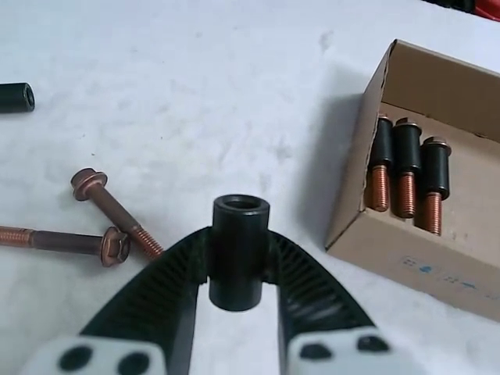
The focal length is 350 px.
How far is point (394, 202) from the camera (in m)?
0.225
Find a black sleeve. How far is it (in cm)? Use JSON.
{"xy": [241, 215], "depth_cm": 11.6}
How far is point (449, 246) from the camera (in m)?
0.161
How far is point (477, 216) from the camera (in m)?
0.231
